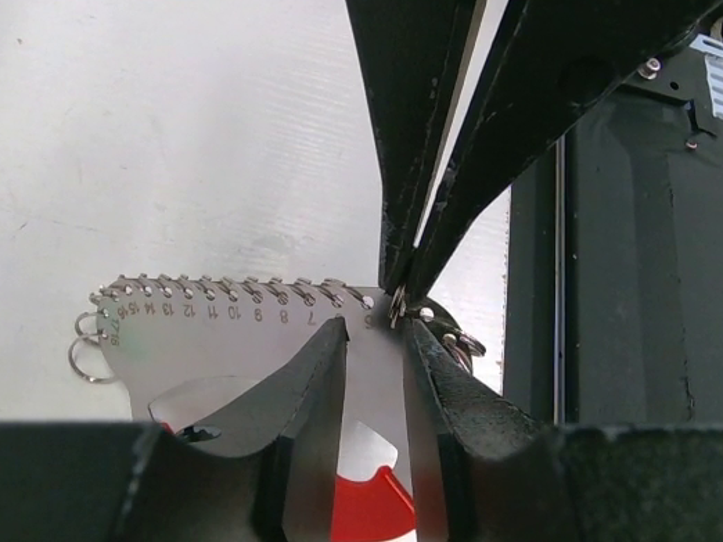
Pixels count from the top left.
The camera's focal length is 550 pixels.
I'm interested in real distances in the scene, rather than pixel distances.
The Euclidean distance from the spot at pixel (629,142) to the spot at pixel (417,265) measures 25.4 cm.
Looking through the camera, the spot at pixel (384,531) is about 17.0 cm away.
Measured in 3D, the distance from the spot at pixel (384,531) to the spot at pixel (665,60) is 33.8 cm.
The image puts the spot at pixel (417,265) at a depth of 13.0 cm.
